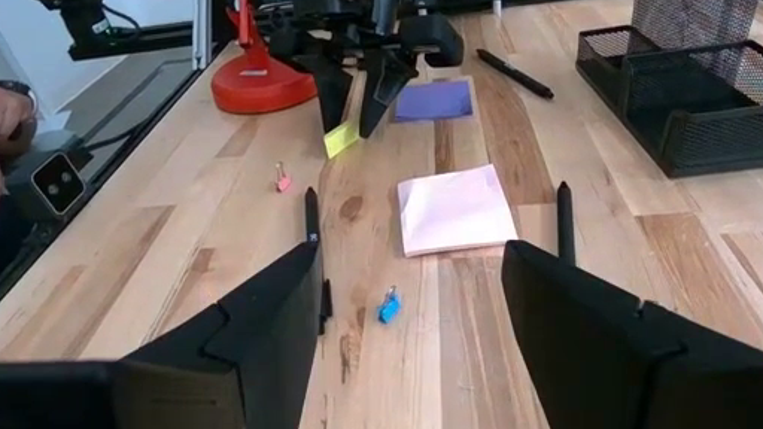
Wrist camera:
Estimate the straight-line distance from the gripper tips to the organizer at (x=690, y=116). 308 mm
Estimate the straight-line distance from the gripper tips to the blue clip. 190 mm
